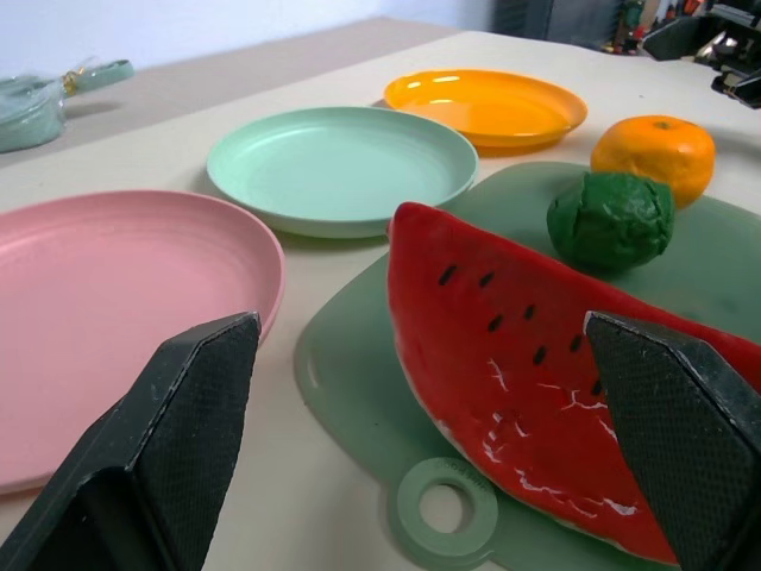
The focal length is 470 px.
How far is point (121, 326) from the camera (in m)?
0.224
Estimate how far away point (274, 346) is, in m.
0.218
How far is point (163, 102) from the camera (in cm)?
49.7
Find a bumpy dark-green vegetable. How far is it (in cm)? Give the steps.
Location: (611, 223)
Edges: (607, 268), (613, 172)
Apparent size = sqrt((613 - 607)^2 + (268 - 172)^2) = 96 px
Real size: about 5.1 cm
Depth = focal length * real size / apparent size = 470 * 5.1 / 96 = 25.0 cm
